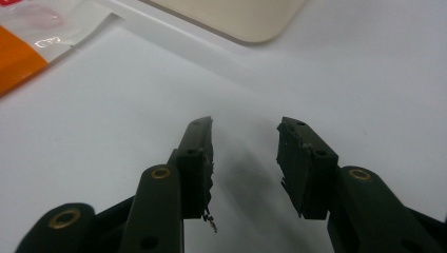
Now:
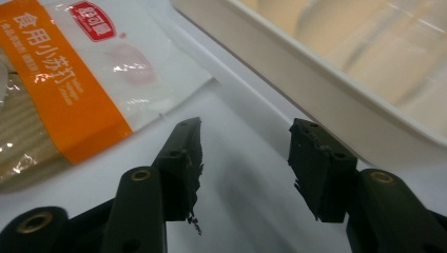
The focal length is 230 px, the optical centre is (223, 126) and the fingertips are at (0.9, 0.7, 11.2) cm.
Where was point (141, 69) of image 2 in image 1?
[51, 19]
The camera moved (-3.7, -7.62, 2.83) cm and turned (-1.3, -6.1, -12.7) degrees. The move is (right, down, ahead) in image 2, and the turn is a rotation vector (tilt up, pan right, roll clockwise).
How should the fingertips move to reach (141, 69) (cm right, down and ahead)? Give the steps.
In image 1: (51, 19)
Lens distortion: small
With the camera's turn undone = (51, 19) rotated by (1.3, 6.1, 12.7) degrees = (111, -11)
Disparity in y = -11 − 69 = -80 px
Pixels from centre = -11 − 126 = -137 px
Depth = (focal length × move down − pixels from centre × move ahead) / disparity = (230 × (-7.62) − (-137) × 2.83) / (-80) = (-1752.6 − (-387.71)) / (-80) = -1364.89 / (-80) = 17.1 cm
Right of the camera = (x − centre x) × depth / focal length = (141 − 223) × 17.1 / 230 = -6.1 cm
Down from the camera = (y − centre y) × depth / focal length = (69 − 126) × 17.1 / 230 = -4.2 cm
From the fingertips = (right, down, depth) − fingertips = (-6.1, -4.2, 17.1) − (0.9, 0.7, 11.2) = (-7.0, -4.9, 5.9) cm
Is that point where the fingertips would close? no
